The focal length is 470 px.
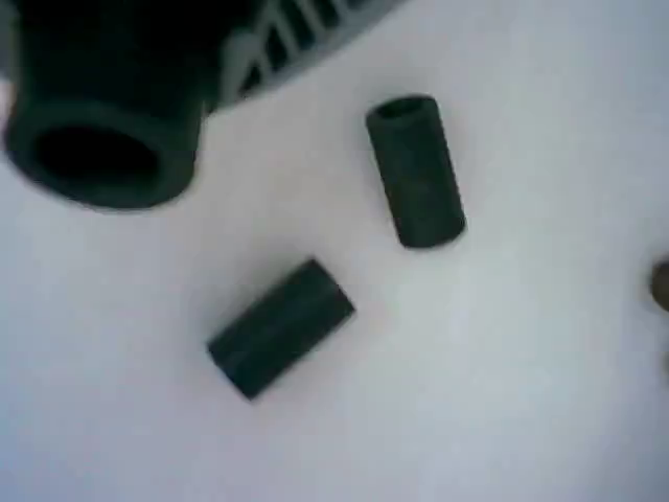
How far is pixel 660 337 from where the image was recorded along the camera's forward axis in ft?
0.683

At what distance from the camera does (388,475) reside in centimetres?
21.7

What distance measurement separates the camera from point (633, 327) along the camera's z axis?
211mm

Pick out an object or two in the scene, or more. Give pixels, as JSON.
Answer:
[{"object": "black sleeve", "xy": [106, 130]}]

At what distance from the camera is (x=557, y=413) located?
0.209m
